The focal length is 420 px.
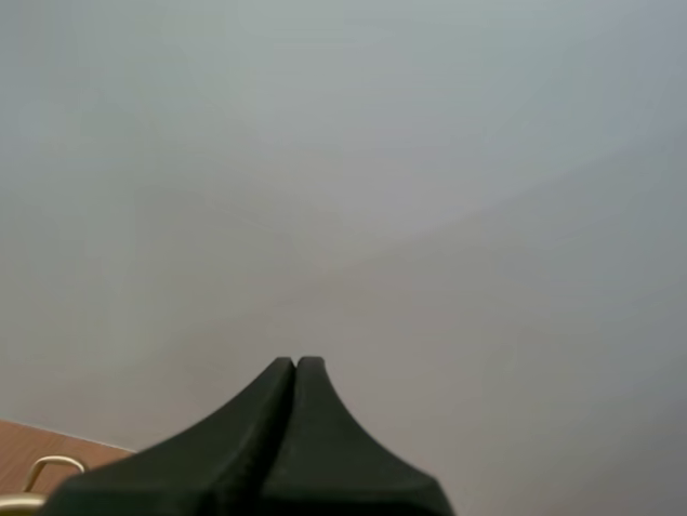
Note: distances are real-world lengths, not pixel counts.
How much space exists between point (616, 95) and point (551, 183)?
2.83 inches

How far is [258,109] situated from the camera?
1.082ft

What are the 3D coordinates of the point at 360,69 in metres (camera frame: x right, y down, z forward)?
(0.013, -0.139, 0.310)

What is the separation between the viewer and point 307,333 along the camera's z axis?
0.401 metres

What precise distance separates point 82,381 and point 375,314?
343mm

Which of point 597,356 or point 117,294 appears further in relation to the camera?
point 117,294

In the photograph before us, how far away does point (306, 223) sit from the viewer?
0.359 metres

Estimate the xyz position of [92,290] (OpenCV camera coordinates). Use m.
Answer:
(-0.251, 0.033, 0.417)

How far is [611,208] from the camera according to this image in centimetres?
32.3

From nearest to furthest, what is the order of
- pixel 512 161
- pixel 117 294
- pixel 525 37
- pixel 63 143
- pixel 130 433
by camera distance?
pixel 525 37 < pixel 512 161 < pixel 63 143 < pixel 117 294 < pixel 130 433

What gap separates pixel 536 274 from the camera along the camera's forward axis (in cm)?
34.9

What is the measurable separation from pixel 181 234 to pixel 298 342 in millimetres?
148

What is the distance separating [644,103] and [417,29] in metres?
0.170

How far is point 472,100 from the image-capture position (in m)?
0.307

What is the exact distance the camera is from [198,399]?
1.484ft

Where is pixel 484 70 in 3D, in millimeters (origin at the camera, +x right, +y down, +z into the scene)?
(101, -135, 300)

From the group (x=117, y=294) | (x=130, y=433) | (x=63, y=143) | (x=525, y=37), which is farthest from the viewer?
(x=130, y=433)

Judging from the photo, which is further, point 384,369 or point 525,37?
point 384,369

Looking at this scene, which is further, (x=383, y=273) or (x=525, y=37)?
(x=383, y=273)

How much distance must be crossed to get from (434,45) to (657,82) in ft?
0.515

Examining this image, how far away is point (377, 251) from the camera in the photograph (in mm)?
360

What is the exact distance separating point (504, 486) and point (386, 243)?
302mm

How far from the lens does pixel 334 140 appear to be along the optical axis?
13.01 inches
